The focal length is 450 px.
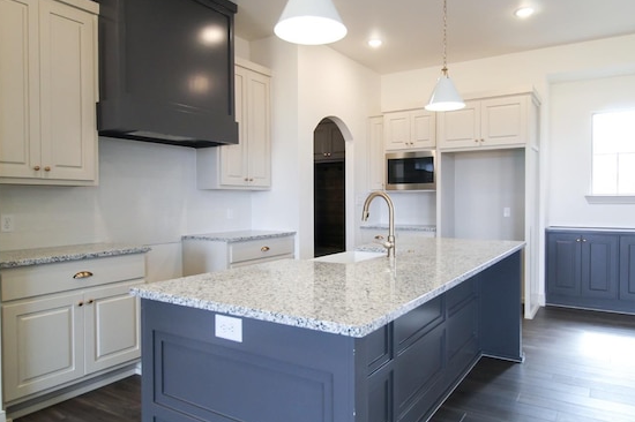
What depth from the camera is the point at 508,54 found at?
16.3ft

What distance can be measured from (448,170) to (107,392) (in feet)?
13.3

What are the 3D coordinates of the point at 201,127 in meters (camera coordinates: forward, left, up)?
(3.47, 0.89, 0.64)

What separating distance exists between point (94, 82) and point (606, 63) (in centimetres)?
472

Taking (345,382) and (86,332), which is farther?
(86,332)

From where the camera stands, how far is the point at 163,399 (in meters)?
1.66

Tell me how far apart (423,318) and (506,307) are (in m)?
1.35

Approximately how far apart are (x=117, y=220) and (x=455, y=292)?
2.52m

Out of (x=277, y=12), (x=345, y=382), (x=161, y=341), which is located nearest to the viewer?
(x=345, y=382)

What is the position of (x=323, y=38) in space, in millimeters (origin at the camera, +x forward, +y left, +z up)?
(2022, -30, 780)

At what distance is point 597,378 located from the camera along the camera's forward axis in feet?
9.54

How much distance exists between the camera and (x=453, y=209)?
17.7 feet

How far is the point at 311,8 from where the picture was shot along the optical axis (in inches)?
69.8

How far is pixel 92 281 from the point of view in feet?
9.19

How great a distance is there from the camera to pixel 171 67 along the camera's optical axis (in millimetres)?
3258

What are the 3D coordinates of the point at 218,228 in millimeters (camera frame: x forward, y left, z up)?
(4345, 948, -173)

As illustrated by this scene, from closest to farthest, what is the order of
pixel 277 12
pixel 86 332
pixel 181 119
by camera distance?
pixel 86 332, pixel 181 119, pixel 277 12

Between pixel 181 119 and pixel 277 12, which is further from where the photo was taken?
pixel 277 12

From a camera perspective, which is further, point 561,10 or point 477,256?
point 561,10

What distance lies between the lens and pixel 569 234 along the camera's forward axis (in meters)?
4.72

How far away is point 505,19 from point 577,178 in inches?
85.0

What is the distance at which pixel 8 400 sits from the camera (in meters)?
2.44

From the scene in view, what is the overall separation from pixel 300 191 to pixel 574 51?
10.7 ft
